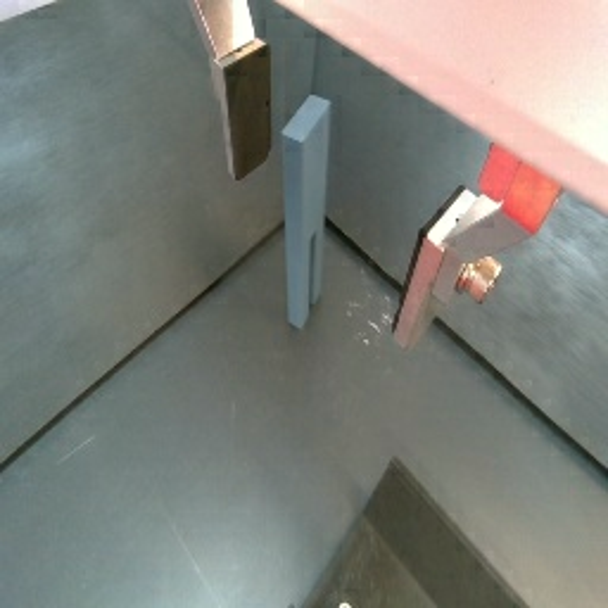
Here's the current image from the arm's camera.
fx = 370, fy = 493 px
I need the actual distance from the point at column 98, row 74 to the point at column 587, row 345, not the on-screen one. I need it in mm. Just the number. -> 424
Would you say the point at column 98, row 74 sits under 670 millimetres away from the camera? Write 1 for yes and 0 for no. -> 1
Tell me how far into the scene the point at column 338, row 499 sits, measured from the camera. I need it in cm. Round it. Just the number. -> 28
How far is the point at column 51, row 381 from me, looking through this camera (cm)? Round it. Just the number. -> 30
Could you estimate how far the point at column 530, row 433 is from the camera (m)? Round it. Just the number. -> 0.30
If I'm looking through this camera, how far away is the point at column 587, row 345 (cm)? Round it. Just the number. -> 29
